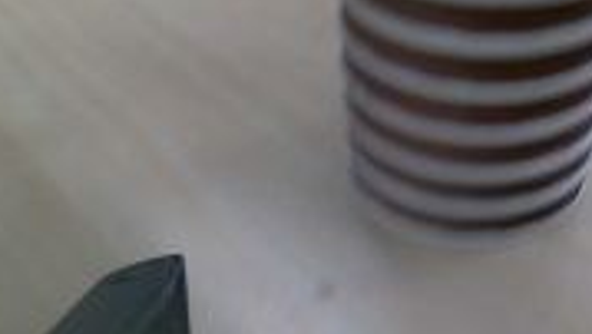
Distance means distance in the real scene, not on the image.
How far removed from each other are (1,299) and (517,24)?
0.582 ft

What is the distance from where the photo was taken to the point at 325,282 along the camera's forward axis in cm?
22.6

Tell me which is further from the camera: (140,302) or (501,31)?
(501,31)

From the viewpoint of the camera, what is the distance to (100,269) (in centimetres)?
24.0

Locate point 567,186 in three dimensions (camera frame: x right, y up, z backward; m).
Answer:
(0.088, -0.006, -0.226)

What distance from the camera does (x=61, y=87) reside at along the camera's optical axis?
32.4cm

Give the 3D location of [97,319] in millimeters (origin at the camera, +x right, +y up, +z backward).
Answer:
(-23, -18, -83)

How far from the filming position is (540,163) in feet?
0.695

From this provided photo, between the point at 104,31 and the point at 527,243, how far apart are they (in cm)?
22.5

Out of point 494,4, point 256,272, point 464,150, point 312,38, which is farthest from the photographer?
point 312,38

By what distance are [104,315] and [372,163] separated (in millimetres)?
159

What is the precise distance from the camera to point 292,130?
11.29 inches

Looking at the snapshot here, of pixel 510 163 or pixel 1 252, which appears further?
pixel 1 252

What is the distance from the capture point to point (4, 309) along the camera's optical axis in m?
0.232

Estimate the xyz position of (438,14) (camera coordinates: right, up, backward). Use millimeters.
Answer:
(37, 38, -186)

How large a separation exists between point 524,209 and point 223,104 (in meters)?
0.135

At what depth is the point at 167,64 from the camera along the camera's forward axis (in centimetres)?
33.0

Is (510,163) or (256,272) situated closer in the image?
(510,163)

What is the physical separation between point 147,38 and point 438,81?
0.618 ft

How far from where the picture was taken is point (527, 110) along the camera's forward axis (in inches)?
7.80

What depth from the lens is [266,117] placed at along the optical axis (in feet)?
0.966

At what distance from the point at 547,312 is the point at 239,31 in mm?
200

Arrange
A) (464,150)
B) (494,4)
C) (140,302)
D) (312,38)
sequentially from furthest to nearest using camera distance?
(312,38), (464,150), (494,4), (140,302)
